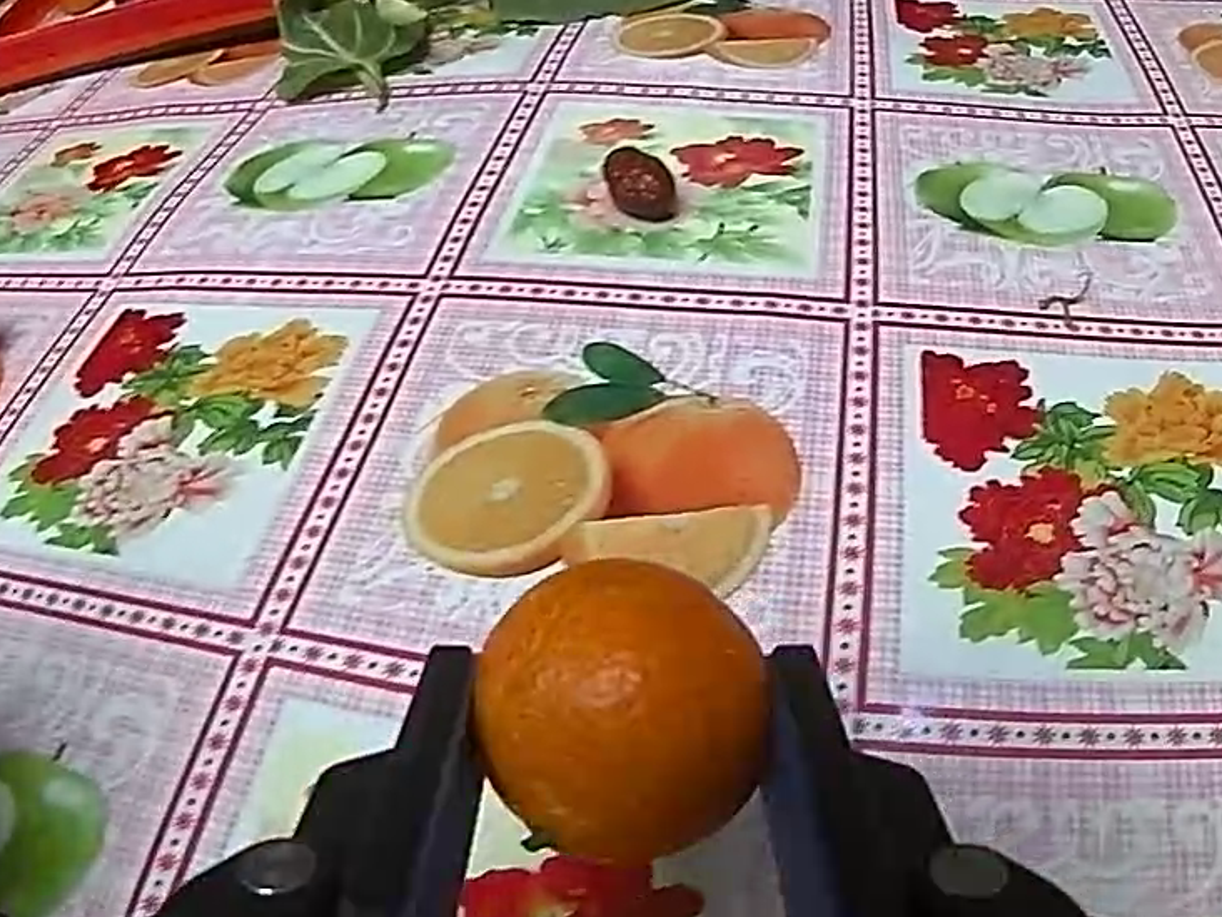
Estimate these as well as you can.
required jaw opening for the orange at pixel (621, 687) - 3.1 cm
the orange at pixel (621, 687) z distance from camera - 9.9 cm
